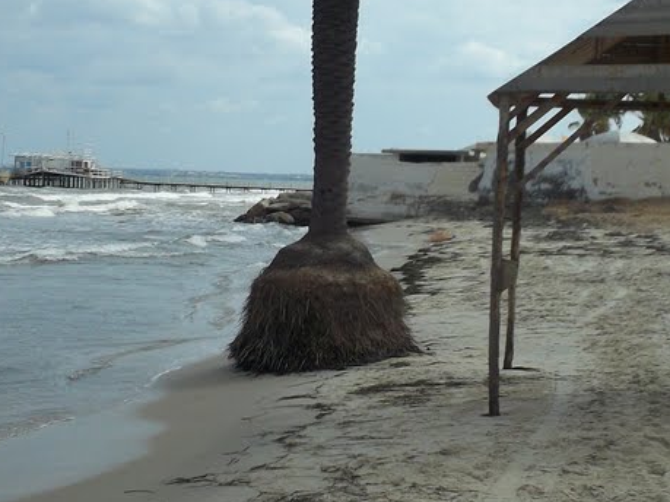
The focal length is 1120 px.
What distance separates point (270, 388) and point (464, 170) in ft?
88.5

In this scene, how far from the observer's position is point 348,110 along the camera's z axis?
12.1 m

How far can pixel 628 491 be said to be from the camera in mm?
5921

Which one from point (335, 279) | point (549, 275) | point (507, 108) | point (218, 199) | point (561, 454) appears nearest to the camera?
point (561, 454)

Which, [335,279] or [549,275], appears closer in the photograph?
[335,279]

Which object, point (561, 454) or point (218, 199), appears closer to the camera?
point (561, 454)

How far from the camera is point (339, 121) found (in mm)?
12049

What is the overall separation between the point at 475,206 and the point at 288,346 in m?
24.8

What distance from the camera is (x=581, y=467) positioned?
21.1ft

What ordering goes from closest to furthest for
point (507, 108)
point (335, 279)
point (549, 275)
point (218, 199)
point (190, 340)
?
point (507, 108) → point (335, 279) → point (190, 340) → point (549, 275) → point (218, 199)

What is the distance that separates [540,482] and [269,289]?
17.7ft

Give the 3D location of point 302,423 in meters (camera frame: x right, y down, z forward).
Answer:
(-0.24, 1.29, 8.32)

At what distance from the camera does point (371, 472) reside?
6.55m

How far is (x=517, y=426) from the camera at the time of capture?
24.9 feet

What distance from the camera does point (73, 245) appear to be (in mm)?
30871

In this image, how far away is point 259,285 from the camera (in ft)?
37.1

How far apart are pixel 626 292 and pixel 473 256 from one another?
6.69 meters

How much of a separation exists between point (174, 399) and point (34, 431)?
59.5 inches

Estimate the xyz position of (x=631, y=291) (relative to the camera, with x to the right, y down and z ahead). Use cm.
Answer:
(421, 57, 1588)

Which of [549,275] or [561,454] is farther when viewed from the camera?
[549,275]

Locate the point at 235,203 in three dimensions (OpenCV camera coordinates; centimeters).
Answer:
(-613, -293, 6913)

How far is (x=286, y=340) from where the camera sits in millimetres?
10897

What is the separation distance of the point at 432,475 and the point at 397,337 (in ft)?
15.9
